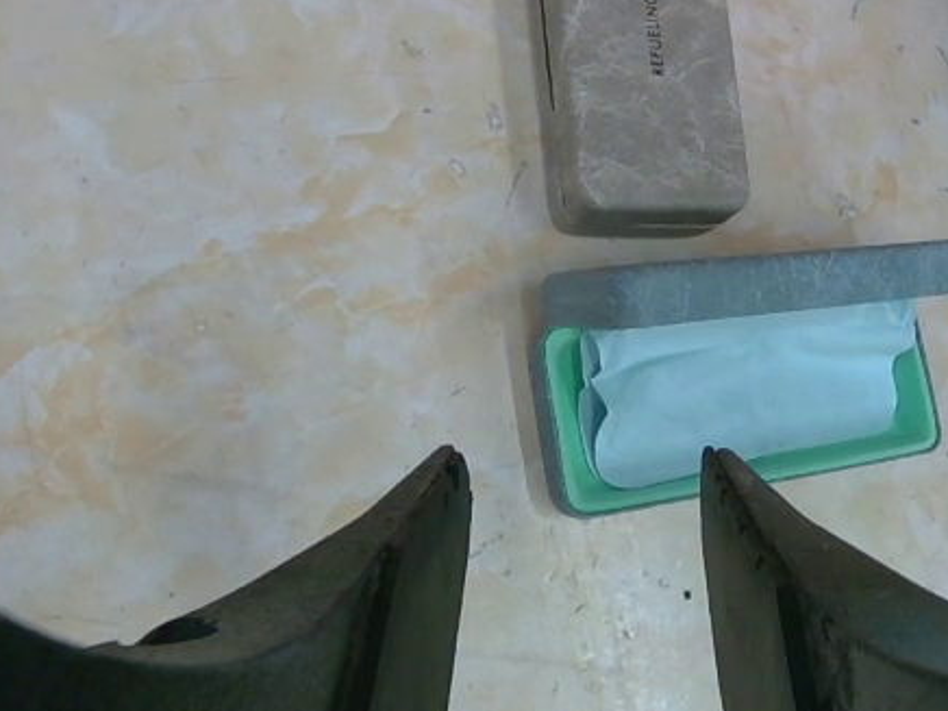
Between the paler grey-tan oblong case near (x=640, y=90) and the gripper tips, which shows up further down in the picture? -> the gripper tips
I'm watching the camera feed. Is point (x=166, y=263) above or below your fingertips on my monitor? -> above
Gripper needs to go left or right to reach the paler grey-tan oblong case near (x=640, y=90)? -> right
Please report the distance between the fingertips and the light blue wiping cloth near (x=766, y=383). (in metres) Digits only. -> 0.190
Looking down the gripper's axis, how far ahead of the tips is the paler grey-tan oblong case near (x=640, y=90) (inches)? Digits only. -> 7.1
